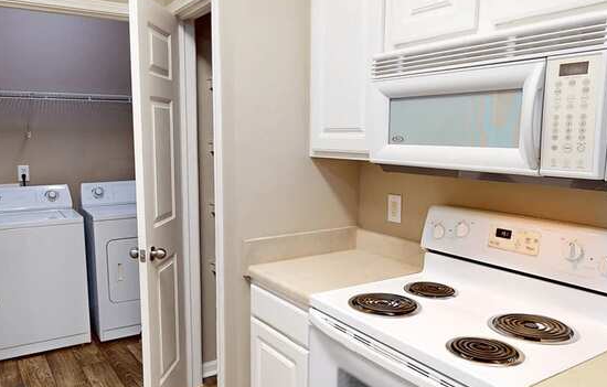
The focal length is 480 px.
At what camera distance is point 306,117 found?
2.09 metres

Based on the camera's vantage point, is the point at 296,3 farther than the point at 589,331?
Yes

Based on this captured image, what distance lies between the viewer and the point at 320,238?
7.17ft

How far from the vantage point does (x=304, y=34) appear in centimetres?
204

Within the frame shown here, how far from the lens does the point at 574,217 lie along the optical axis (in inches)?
57.4

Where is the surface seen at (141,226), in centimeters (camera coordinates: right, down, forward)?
(-69, 14, 207)

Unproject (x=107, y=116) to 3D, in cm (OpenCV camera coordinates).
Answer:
(-159, -63, 397)

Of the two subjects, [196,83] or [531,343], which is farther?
[196,83]

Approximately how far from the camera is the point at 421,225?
6.54ft

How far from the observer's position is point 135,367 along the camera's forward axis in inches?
117

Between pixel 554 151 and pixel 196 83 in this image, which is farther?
pixel 196 83

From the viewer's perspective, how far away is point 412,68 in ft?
4.91

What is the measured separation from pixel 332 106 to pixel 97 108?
106 inches

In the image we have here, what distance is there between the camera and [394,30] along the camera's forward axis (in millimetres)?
1612

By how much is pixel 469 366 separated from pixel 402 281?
26.8 inches

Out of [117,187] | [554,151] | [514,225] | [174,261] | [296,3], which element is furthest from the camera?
[117,187]

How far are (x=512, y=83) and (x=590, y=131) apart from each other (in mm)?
235

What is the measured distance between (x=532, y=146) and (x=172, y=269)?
1.82 metres

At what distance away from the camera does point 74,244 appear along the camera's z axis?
3.18 metres

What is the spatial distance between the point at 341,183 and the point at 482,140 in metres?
0.97

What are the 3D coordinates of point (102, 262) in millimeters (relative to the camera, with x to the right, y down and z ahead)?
(-1366, 473, 3289)

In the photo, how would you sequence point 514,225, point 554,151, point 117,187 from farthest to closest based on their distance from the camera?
point 117,187
point 514,225
point 554,151

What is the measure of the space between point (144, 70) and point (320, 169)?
33.7 inches
